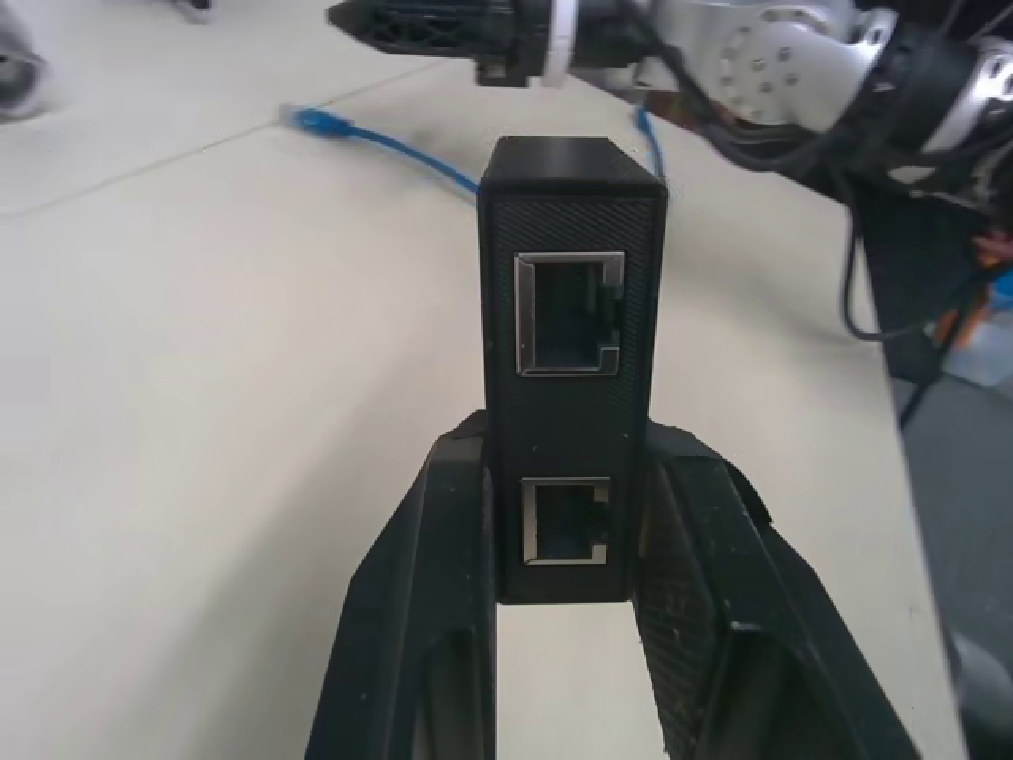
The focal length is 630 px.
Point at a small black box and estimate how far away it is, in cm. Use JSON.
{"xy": [572, 212], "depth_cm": 7.1}
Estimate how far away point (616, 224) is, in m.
0.071
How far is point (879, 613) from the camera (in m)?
0.240
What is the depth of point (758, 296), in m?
0.399
